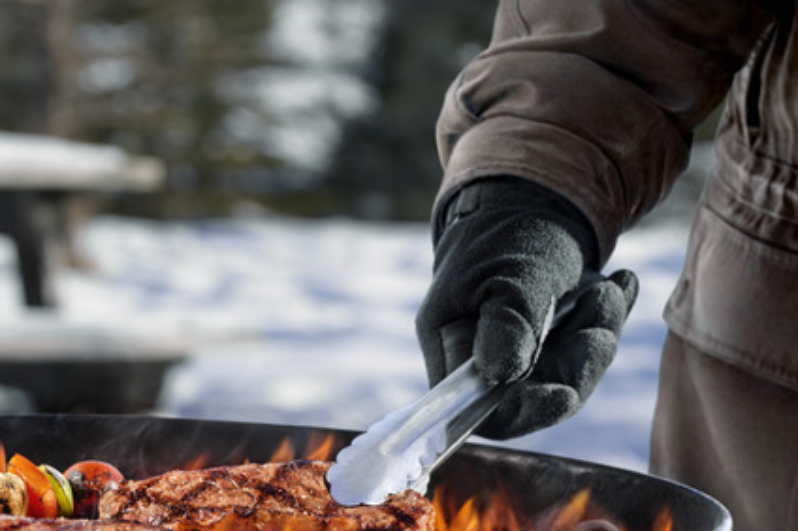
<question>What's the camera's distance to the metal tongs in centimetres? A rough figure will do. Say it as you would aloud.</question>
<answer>One hundred fourteen centimetres</answer>
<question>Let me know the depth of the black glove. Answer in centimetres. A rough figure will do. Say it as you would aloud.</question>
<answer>One hundred sixteen centimetres</answer>
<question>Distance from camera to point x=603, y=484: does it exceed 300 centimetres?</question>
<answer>No</answer>
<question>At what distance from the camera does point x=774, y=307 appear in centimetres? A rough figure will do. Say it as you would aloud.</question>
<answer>One hundred twenty-seven centimetres</answer>
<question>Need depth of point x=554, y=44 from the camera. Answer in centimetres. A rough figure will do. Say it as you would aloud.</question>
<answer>One hundred twenty-nine centimetres</answer>
